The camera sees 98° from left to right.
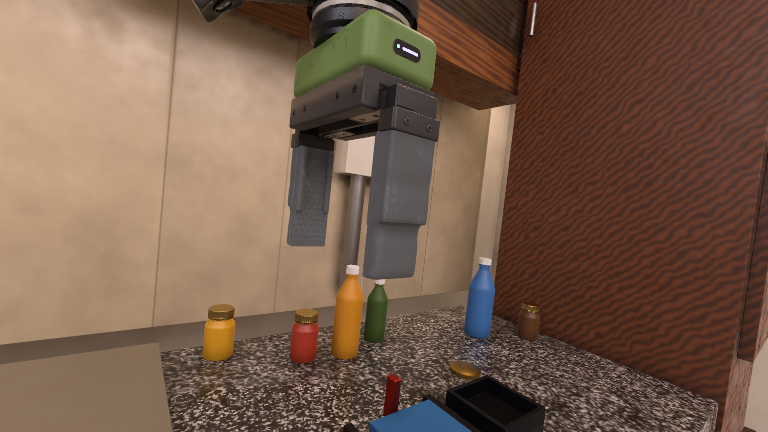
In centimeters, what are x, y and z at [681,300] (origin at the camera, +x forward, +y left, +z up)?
(76.7, -68.5, -19.5)

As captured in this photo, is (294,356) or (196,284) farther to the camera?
(196,284)

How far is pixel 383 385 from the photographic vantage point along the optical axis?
2.087 feet

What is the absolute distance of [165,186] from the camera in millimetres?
800

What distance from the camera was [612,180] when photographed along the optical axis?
892 mm

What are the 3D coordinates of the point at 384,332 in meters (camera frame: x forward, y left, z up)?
(0.841, -0.001, -0.294)

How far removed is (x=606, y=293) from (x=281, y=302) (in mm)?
911

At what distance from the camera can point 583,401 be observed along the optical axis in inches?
25.80

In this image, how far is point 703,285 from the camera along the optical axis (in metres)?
0.740

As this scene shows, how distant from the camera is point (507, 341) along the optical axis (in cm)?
92.6

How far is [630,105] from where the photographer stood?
870 mm

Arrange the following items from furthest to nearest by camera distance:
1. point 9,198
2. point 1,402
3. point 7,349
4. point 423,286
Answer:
point 423,286 → point 7,349 → point 9,198 → point 1,402

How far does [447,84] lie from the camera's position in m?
1.147

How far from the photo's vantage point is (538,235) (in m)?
1.044

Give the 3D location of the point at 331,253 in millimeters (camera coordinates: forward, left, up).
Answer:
(1090, 172, -123)

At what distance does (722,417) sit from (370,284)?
3.044ft

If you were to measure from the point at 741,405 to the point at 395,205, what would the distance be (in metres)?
1.343

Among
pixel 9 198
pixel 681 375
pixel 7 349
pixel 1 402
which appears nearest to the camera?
pixel 1 402

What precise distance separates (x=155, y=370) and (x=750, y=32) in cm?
133.3

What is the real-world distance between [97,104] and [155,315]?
0.495 metres

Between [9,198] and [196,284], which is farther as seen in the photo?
[196,284]

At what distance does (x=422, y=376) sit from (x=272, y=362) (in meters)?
0.308

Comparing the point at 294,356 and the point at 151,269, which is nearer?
the point at 294,356
